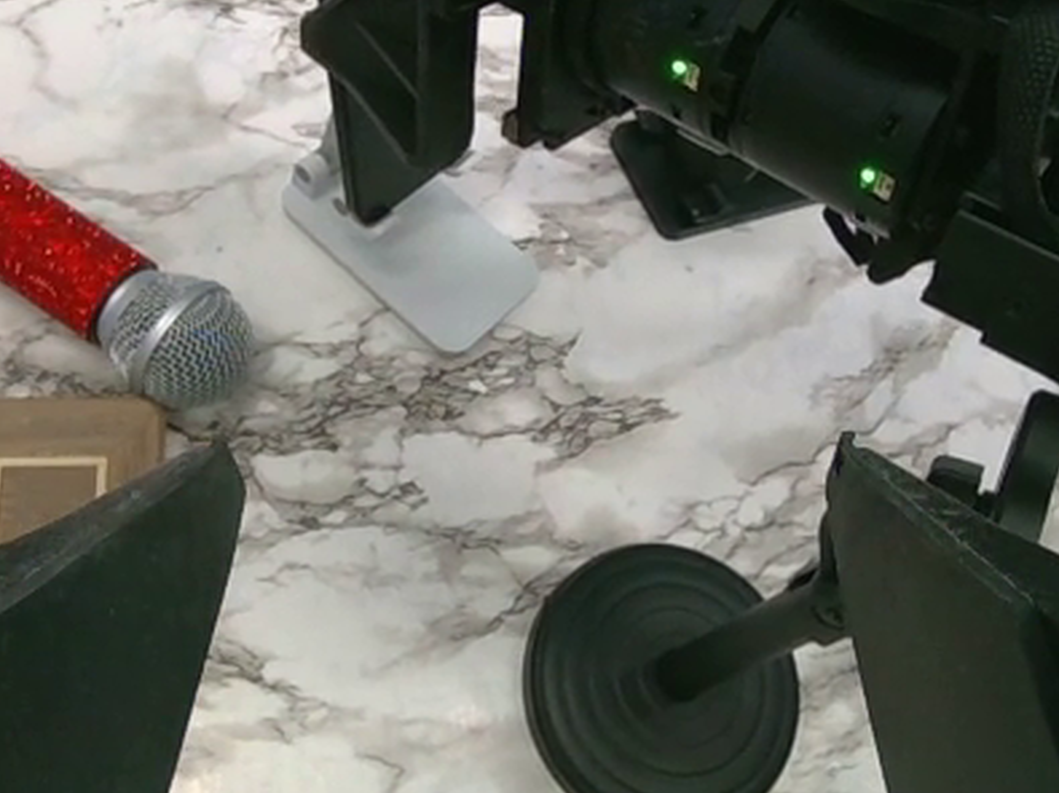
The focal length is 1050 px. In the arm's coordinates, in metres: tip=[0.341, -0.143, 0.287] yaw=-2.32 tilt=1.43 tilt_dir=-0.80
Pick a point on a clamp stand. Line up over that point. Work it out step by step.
Clamp stand: at (660, 689)
Spot straight below the gripper: (326, 774)
Error right in the image ≈ 0.121 m
Error up in the image ≈ 0.032 m
Image right, in the arm's axes = (cos(yaw), sin(yaw)) = (cos(-2.32), sin(-2.32)) = (-0.681, -0.732)
Image up, in the arm's axes = (-sin(yaw), cos(yaw)) = (0.732, -0.681)
Move = error right × image right + error up × image up = 0.121 × (-0.681, -0.732) + 0.032 × (0.732, -0.681) = (-0.059, -0.110) m
Target = tip + move = (0.341, -0.143) + (-0.059, -0.110) = (0.282, -0.253) m
Length of the move = √((-0.059)² + (-0.110)²) = 0.125 m
Lined up already (within 0.02 m)? 0.125 ≥ 0.02, so no
